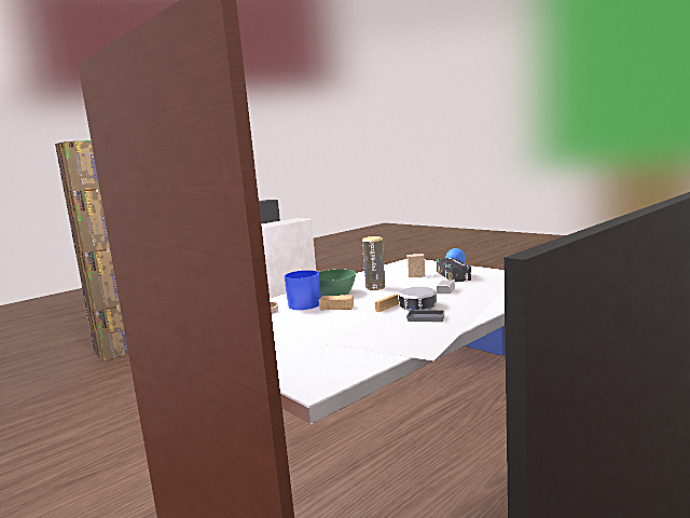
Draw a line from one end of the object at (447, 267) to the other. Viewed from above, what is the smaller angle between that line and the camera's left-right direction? approx. 81 deg
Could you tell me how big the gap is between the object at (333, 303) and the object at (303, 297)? approx. 0.008 metres
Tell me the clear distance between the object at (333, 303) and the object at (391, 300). approx. 0.062 metres
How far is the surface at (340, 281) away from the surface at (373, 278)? approx. 0.101 metres
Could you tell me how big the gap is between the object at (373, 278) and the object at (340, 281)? approx. 0.025 metres
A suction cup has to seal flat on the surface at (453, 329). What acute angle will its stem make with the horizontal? approx. 89 deg
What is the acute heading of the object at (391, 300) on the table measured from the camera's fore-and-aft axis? approx. 45 deg
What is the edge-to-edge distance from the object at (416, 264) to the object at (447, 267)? approx. 0.040 metres
